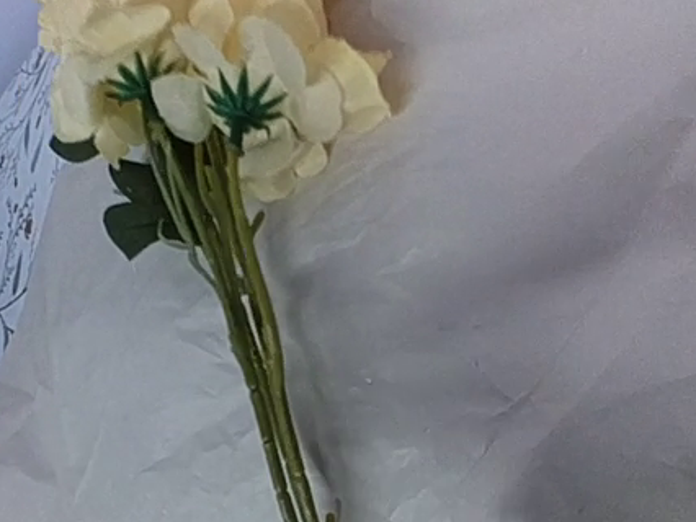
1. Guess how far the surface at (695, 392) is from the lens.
Estimated at 0.085 m.
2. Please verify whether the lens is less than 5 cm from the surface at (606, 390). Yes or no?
no
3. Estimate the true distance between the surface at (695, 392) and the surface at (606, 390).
roughly 0.017 m
